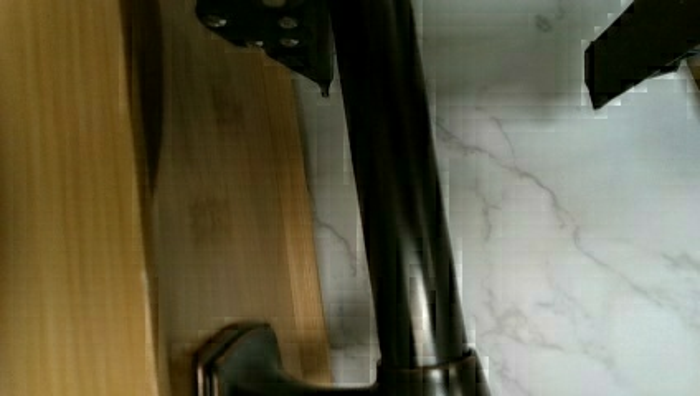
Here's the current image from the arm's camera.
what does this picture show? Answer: it's a close view of a dark, shiny metal tube-like piece in front of a white marbled surface, with light brown wood on the left.
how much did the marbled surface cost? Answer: i can't tell what it cost from a photo.
Is the camera more than 7.8 centimeters away from the point at (405, 205)? Return JSON. Answer: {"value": true}
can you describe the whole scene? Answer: a dark, glossy metal piece runs down the middle of the view, joining a wider fitting with coppery edges at the bottom. light brown wood fills the left side, and a white surface with grey veins covers most of the right. black parts poke in at the top, one of them with shiny screw-like dots.
